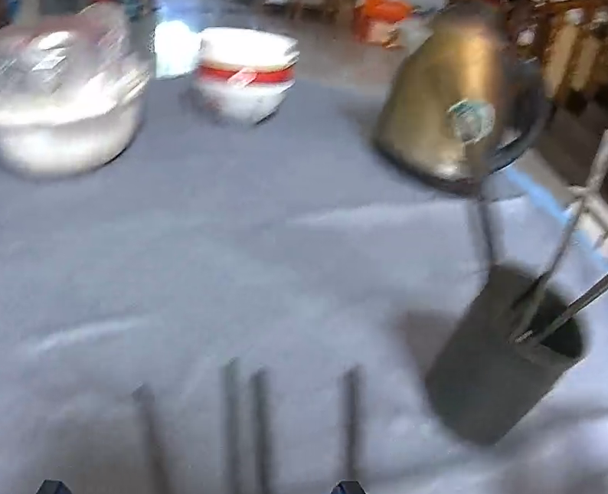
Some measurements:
Q: Depth to point (341, 395), please. Answer in a sentence.
A: It's 11.8in away.
Q: Guess how far point (19, 438) is from the lens. Answer in a sentence.
A: It's roughly 8.7in from the lens.
Q: I want to know how far point (214, 335) is from the camera. Answer in a sentence.
A: I'd say 12.4in.
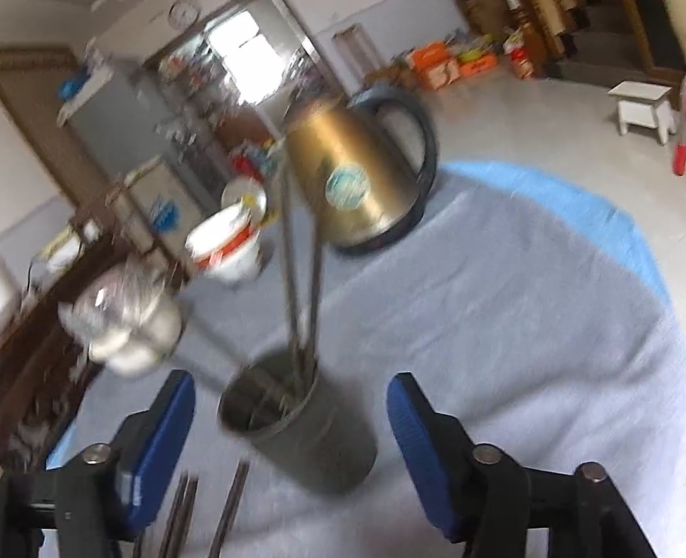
Q: Depth to point (228, 219), please. Answer in a sentence.
A: It's 24.5in away.
Q: Guess how far point (532, 78) is from the lens. Answer in a sentence.
A: It's roughly 104.6in from the lens.
Q: I want to know how far point (546, 37) is from the camera. Answer in a sentence.
A: I'd say 89.9in.
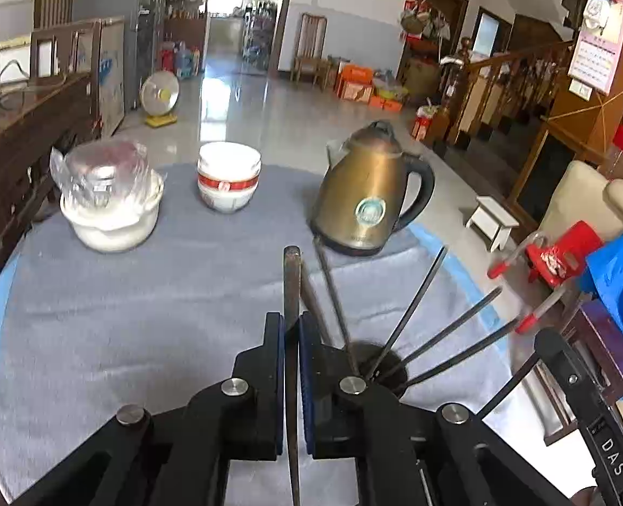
Q: Depth to point (159, 394), please. Answer in a sentence.
A: It's 13.4in away.
Q: Guess how far point (182, 257) is from the lens. Answer in a sentence.
A: It's roughly 20.3in from the lens.
Q: I want to know how far point (256, 73) is from the camera. Answer in a sentence.
A: I'd say 166.0in.
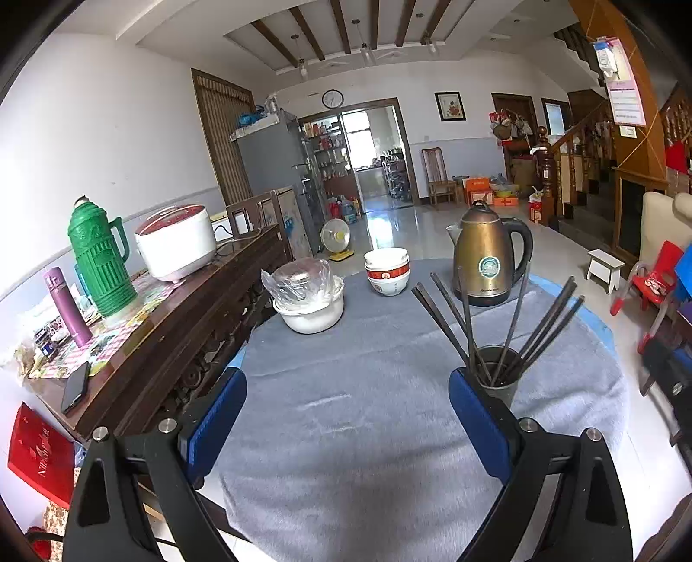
Q: Depth to point (283, 149), please. Answer in a sentence.
A: It's 101.4in away.
Q: Guess how far point (339, 209) is from the lens. Answer in a sentence.
A: It's roughly 164.2in from the lens.
Q: I want to know how far point (391, 211) is from the camera. Answer in a sentence.
A: I'd say 175.0in.
